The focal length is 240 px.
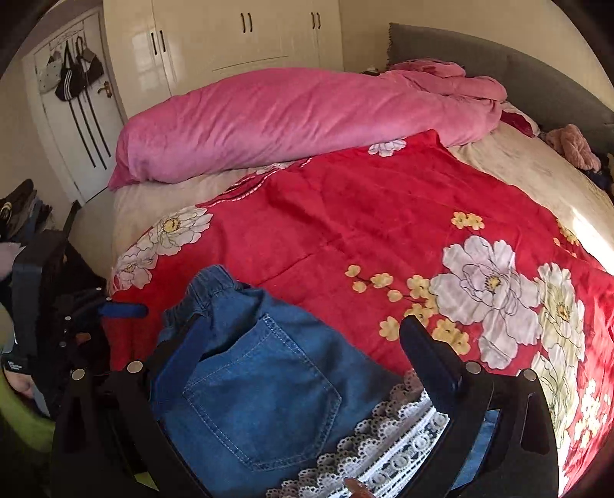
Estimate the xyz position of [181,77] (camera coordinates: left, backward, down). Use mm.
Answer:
(1003, -1324, -1427)

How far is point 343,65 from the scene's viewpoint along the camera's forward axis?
2.12 m

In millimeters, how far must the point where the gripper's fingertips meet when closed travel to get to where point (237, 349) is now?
74

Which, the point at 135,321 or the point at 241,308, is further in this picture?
the point at 135,321

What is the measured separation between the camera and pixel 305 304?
233mm

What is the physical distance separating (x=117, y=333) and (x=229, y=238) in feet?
0.62

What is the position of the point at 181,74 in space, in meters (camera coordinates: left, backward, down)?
(1.003, -1.306, -1.441)

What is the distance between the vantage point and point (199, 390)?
15.5 centimetres

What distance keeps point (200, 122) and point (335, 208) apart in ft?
0.99

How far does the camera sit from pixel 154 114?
335mm

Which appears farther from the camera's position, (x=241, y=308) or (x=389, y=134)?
(x=389, y=134)

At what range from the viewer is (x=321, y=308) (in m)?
0.23

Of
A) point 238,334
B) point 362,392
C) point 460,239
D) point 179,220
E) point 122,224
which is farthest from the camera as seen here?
point 122,224

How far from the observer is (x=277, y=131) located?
40.1 centimetres

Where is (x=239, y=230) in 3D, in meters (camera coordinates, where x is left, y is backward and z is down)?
(0.089, -0.313, -0.029)

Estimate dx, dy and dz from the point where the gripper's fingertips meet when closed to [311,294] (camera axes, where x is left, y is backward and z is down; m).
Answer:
(-0.006, -0.112, 0.007)

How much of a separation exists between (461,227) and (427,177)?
15.4cm

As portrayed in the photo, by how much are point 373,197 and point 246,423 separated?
0.30m

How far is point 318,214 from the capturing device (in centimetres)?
31.4

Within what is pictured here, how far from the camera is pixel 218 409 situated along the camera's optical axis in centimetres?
14.7

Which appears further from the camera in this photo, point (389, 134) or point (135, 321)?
point (389, 134)

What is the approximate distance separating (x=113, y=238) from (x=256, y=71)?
452mm

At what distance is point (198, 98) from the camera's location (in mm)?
353

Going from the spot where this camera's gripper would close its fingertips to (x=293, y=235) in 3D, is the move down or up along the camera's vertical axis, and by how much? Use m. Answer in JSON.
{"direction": "up", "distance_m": 0.059}

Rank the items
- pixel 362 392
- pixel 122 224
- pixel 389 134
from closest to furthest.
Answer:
pixel 362 392 < pixel 122 224 < pixel 389 134

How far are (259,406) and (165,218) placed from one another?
320 mm

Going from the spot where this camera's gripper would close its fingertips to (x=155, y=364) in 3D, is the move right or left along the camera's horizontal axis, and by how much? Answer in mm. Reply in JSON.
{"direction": "left", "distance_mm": 57}
